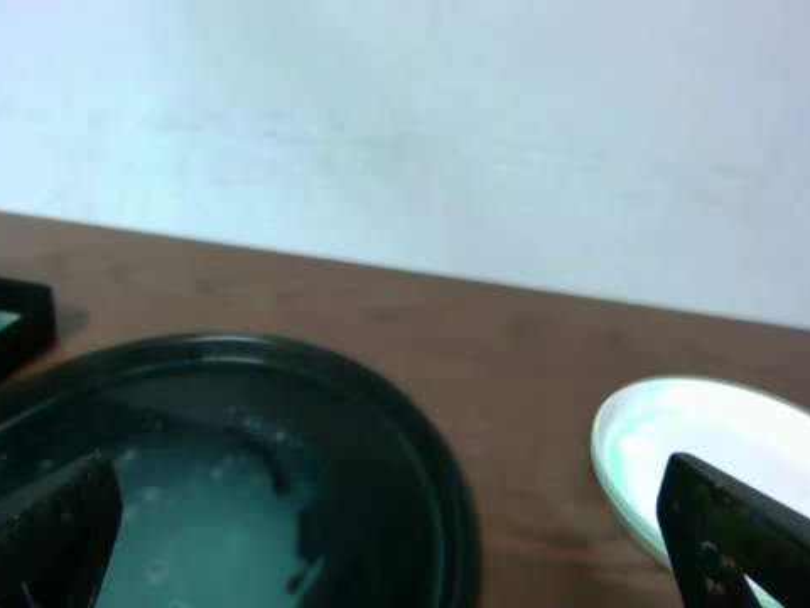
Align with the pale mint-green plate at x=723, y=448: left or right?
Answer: right
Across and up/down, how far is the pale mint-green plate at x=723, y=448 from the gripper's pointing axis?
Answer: right 24.5 cm; down 18.7 cm
